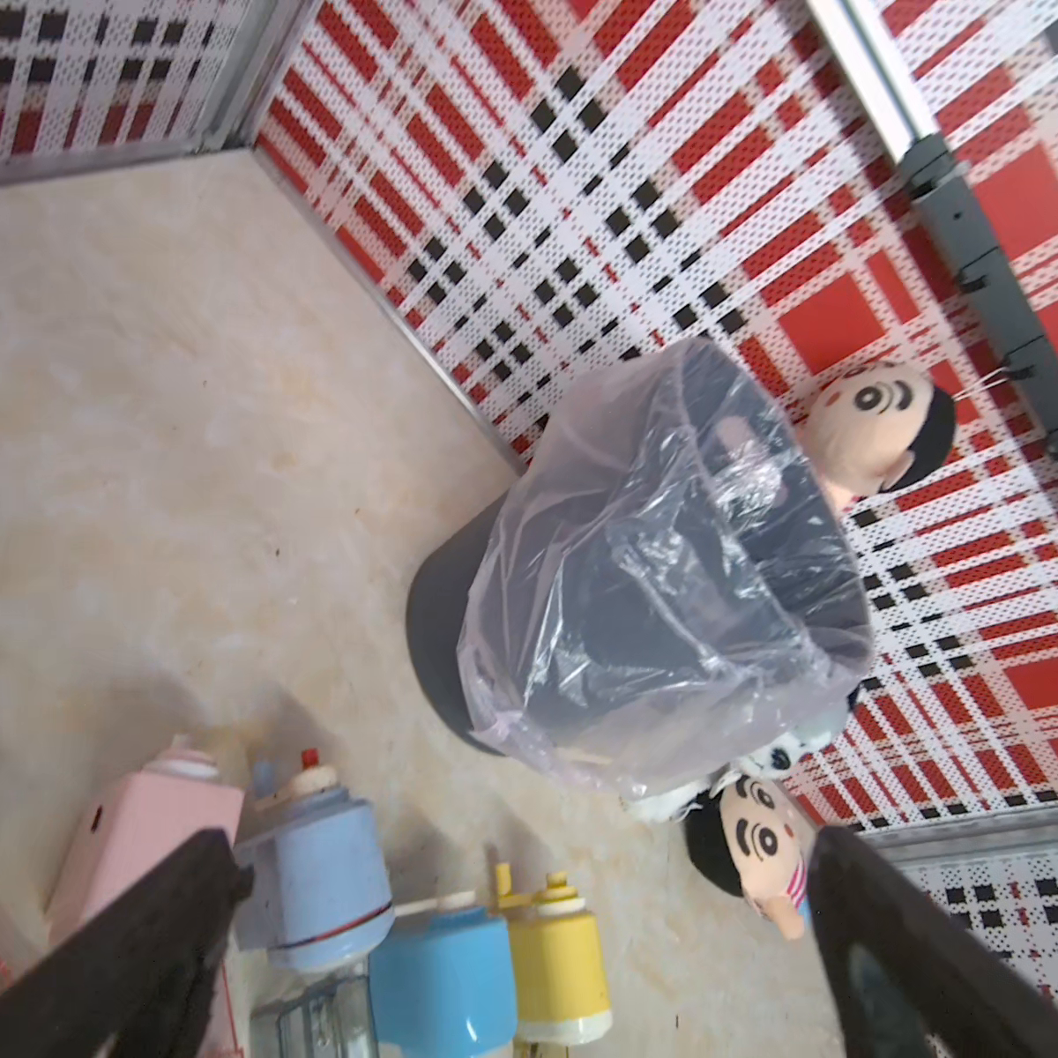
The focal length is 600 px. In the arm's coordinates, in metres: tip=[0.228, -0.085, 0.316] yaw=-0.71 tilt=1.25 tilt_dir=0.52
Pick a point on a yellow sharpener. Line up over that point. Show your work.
Yellow sharpener: pixel (563, 1004)
Spot straight below the gripper: (42, 950)
Error right in the image ~ 0.270 m
Error up in the image ~ -0.021 m
Image right, in the arm's axes = (cos(yaw), sin(yaw)) = (cos(-0.71), sin(-0.71)) = (0.758, -0.652)
Image up, in the arm's axes = (-sin(yaw), cos(yaw)) = (0.652, 0.758)
Move = error right * image right + error up * image up = 0.270 * (0.758, -0.652) + (-0.021) * (0.652, 0.758) = (0.191, -0.192) m
Goal = tip + move = (0.228, -0.085) + (0.191, -0.192) = (0.419, -0.277) m
Length of the move = sqrt(0.191**2 + (-0.192)**2) = 0.271 m
Lined up already (within 0.02 m)? 0.271 >= 0.02, so no
